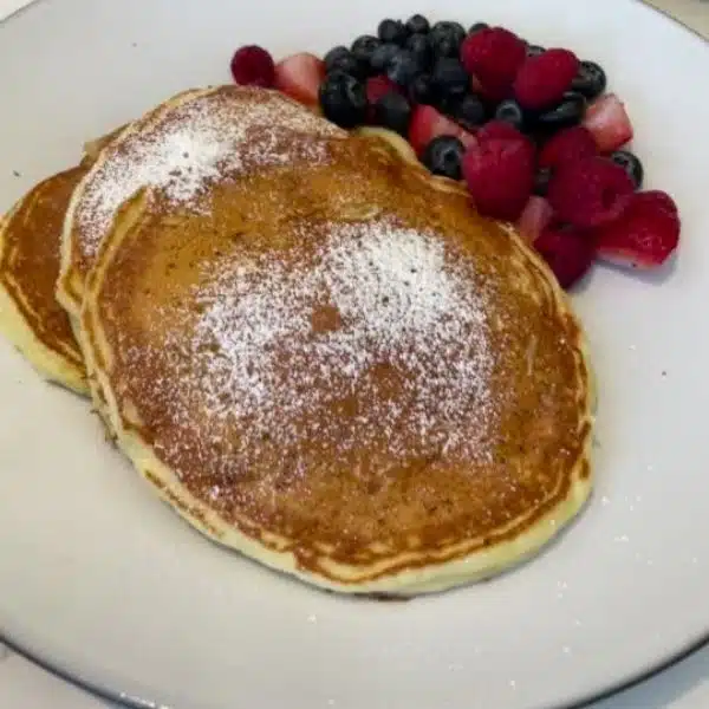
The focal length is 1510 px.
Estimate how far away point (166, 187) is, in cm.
38.0
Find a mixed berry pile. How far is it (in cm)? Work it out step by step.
Pixel: (494, 131)
Endpoints: (246, 46), (678, 223)
Size in pixels = √((678 − 246)² + (223 − 46)²) = 467 px
Physical size ≈ 13.3 cm
Depth = focal length × physical size / size in pixels = 1510 × 13.3 / 467 = 43.0 cm
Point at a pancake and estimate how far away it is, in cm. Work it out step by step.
Pixel: (343, 365)
Endpoints: (116, 223), (577, 511)
Size in pixels = √((577 − 116)² + (511 − 223)²) = 544 px
Physical size ≈ 13.0 cm
Depth = focal length × physical size / size in pixels = 1510 × 13.0 / 544 = 36.1 cm
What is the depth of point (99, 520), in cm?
35.3
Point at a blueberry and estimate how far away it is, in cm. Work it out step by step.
Pixel: (343, 99)
Endpoints: (332, 72), (353, 127)
Size in pixels = √((353 − 332)² + (127 − 72)²) = 59 px
Physical size ≈ 1.7 cm
Depth = focal length × physical size / size in pixels = 1510 × 1.7 / 59 = 43.5 cm
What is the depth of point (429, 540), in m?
0.344
